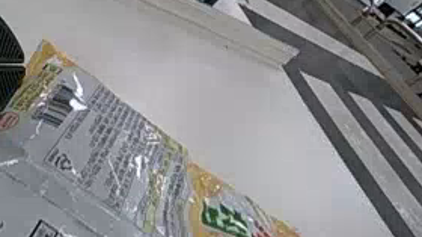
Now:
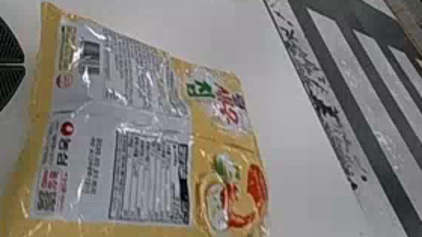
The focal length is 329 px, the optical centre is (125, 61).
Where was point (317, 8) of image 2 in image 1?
[309, 71]
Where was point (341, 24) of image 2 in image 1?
[335, 87]
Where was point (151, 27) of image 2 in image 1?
[176, 134]
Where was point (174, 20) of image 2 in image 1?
[201, 119]
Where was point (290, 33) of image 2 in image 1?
hidden
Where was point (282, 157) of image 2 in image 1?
out of view
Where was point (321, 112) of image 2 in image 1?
hidden
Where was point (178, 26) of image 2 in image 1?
[208, 127]
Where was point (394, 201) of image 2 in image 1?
out of view
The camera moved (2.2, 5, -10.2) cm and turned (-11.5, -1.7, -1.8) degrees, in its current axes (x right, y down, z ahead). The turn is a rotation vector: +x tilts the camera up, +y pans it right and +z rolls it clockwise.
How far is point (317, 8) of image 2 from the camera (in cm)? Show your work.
Same point in image 1: (309, 71)
Lens distortion: small
Corrected for the turn = (309, 71) rotated by (11.5, 1.7, 1.8) degrees = (325, 10)
Disparity in x = 325 - 317 = 8 px, too small to triangulate
Depth by eye ~ 331.0 cm
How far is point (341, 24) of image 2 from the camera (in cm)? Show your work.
Same point in image 1: (335, 87)
Lens distortion: small
Corrected for the turn = (335, 87) rotated by (11.5, 1.7, 1.8) degrees = (350, 27)
Disparity in x = 350 - 341 = 9 px, too small to triangulate
Depth by eye ~ 348.2 cm
